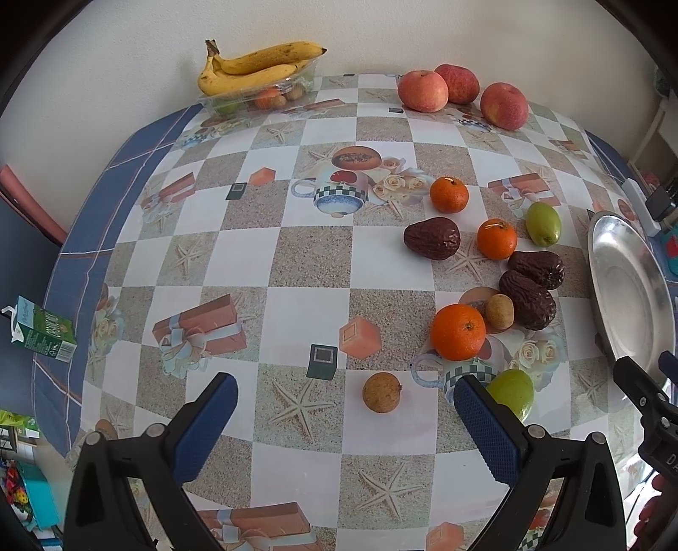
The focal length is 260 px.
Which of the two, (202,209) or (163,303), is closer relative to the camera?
(163,303)

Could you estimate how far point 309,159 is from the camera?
252 mm

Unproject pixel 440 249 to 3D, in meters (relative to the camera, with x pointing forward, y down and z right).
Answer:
(0.180, -0.036, 0.071)

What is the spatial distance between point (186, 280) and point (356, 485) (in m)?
0.221

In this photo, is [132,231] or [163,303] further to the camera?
[132,231]

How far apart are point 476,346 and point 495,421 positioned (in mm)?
85

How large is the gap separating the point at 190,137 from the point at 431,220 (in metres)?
0.398

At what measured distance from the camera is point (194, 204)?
0.799 feet

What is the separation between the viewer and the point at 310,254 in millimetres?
209

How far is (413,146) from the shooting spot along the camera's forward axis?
0.809 ft

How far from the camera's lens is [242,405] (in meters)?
0.169

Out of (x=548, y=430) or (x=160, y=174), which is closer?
(x=548, y=430)

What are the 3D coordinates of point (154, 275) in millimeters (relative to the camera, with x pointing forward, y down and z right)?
(216, -23, -195)

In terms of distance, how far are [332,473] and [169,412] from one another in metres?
0.142

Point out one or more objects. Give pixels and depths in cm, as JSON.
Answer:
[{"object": "green fruit", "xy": [514, 391], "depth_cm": 13.0}, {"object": "small brown fruit", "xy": [380, 391], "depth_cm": 14.5}]

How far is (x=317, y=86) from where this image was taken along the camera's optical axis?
335 mm

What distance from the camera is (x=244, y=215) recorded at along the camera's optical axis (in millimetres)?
232

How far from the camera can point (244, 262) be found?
211mm
